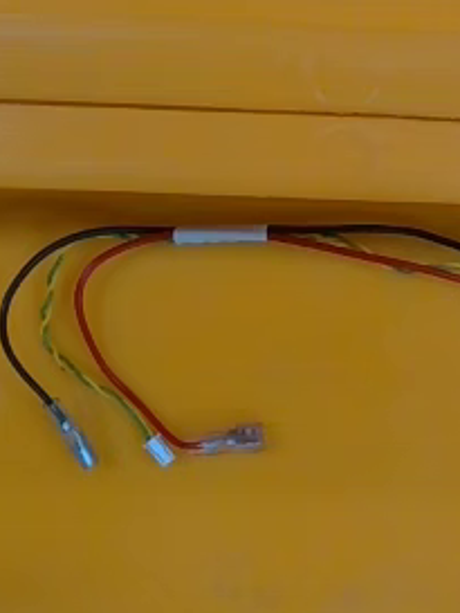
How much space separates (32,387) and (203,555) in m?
0.068

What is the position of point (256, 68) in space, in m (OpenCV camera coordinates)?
(0.005, -0.043, 0.167)

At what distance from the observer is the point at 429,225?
23.1 cm

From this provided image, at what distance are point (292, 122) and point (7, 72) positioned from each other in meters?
0.053

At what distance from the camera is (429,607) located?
248 mm

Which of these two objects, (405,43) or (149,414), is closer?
(405,43)

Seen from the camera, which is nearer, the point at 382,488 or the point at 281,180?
the point at 281,180

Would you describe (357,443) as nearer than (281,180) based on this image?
No

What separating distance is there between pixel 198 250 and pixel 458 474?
95mm

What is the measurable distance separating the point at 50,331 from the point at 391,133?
114 mm

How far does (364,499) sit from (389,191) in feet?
0.352

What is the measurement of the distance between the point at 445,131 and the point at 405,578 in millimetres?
137

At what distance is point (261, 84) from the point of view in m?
0.167

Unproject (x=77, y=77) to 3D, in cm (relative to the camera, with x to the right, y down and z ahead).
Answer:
(-2.7, -4.1, 16.9)

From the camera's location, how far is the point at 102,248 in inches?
9.28

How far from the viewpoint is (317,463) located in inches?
9.57

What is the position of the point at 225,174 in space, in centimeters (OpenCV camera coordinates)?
(-0.1, -2.4, 17.0)

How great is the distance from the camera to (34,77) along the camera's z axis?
6.66 inches

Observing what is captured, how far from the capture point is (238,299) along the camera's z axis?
237 millimetres

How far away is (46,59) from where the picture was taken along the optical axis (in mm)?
169

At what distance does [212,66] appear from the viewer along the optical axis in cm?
16.7
